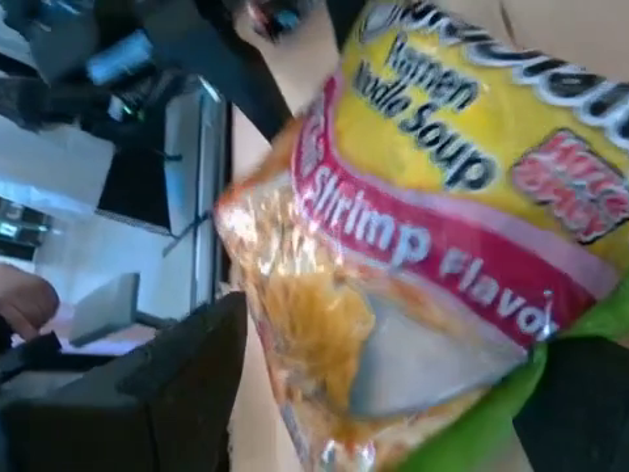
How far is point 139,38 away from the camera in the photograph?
0.16 meters

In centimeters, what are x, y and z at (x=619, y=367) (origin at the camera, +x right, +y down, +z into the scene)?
(4.6, 2.0, 6.2)

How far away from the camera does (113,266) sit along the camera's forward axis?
2673 millimetres

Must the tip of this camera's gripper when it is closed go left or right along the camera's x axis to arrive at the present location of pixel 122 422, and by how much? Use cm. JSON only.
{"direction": "left", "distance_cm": 3.5}

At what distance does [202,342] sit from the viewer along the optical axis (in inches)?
2.91

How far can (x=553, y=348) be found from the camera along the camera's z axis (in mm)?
77

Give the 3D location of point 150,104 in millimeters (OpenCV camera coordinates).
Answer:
(-221, -177, 575)

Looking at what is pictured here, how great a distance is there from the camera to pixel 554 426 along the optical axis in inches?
3.07

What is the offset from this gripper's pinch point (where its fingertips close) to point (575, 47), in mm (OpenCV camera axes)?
(84, -87, 45)

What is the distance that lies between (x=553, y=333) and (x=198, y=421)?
0.214 ft

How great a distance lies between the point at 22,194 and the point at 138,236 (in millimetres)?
623

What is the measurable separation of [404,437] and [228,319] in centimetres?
4.5

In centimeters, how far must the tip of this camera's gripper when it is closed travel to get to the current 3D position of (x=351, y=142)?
4.3

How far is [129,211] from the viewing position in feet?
7.88

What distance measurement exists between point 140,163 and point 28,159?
0.74 meters

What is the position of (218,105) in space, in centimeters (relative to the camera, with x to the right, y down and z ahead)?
(-9.4, -12.7, 41.7)

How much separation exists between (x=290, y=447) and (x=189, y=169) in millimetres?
2636

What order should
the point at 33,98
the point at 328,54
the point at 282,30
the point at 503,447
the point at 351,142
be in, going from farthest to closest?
the point at 33,98 > the point at 282,30 > the point at 328,54 > the point at 503,447 > the point at 351,142

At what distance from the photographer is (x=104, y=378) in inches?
2.50

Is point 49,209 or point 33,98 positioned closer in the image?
point 33,98

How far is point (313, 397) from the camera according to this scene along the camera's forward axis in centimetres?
10.7

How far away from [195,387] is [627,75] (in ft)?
0.52

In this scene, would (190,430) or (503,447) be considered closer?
(190,430)

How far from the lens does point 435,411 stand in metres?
0.09

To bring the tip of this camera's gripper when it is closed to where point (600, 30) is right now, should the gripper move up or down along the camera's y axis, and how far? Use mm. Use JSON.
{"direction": "up", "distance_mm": 91}

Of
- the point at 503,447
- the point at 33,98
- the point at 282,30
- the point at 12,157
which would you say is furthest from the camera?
the point at 12,157

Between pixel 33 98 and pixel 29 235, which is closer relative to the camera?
pixel 33 98
